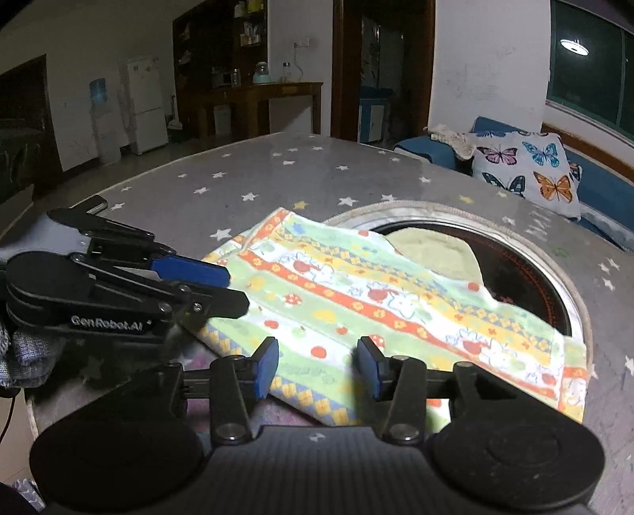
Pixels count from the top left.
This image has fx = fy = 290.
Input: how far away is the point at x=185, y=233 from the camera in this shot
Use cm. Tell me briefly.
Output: Approximately 30.9 centimetres.
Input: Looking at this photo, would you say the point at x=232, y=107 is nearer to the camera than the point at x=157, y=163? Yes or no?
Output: no
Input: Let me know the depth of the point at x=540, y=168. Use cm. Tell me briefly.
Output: Roughly 107.3 centimetres from the viewpoint.
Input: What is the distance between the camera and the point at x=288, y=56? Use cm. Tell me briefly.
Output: About 218.4 centimetres.
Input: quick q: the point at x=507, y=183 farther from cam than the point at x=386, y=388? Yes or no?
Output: yes
